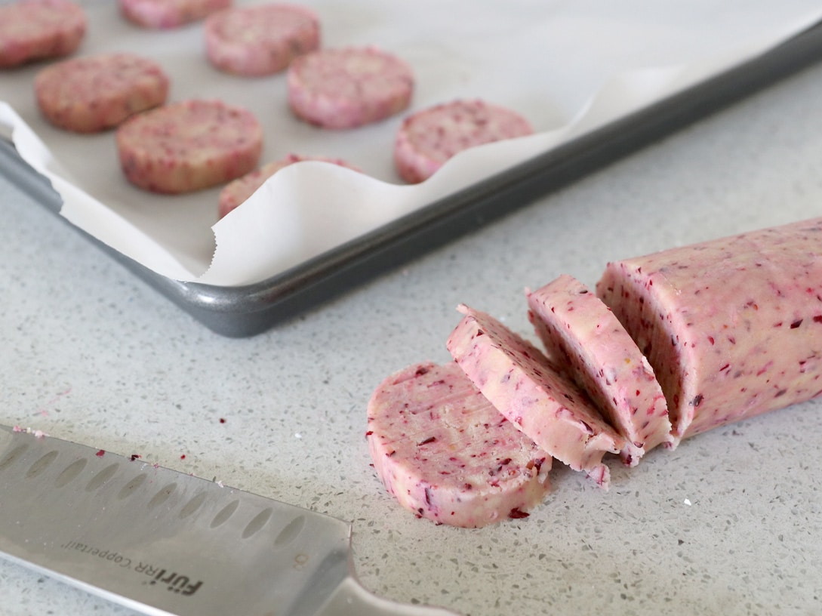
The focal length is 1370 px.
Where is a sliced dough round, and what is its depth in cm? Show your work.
Position in the image: (601, 361)
Edges: (545, 286), (663, 442)
Apparent span = sqrt((663 - 545)**2 + (442 - 286)**2) = 196 px
True span ~ 5.0 cm
Depth = focal length * true span / apparent span = 1370 * 5.0 / 196 = 34.9 cm
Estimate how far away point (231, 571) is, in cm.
32.7
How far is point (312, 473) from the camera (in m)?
0.370
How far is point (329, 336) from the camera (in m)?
0.420
